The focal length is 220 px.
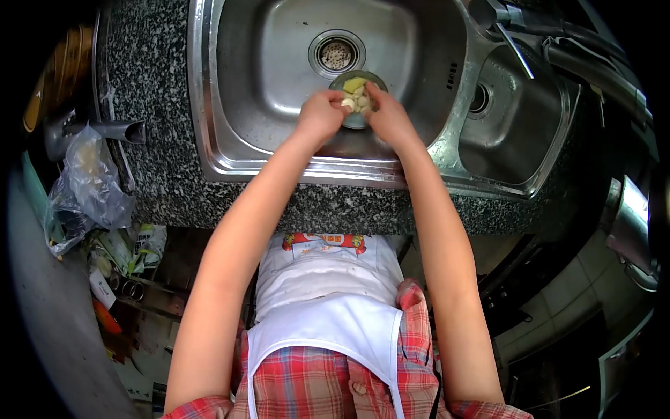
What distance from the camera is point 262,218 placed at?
9.40 inches

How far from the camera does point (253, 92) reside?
328 mm

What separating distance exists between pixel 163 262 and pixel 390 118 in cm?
103.7

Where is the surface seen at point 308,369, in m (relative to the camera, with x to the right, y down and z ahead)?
(-0.026, 0.129, 0.149)

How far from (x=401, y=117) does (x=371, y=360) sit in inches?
11.74

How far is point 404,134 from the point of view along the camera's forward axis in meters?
0.269

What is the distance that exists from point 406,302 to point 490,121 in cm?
49.1

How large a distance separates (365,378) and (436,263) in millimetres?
170

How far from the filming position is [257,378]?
0.144 meters

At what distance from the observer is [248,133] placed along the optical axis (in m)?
0.290

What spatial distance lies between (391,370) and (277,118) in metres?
0.429

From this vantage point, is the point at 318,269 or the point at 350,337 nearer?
the point at 350,337

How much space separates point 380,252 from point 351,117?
28.7 cm

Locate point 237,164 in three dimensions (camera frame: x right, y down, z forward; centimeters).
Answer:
(-14.9, -7.8, 28.5)

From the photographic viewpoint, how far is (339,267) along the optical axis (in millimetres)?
396

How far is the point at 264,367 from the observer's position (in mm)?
154

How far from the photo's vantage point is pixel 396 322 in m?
0.230

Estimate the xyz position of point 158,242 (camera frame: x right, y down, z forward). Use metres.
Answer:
(-0.868, 0.121, 0.764)

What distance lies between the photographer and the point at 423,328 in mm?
222
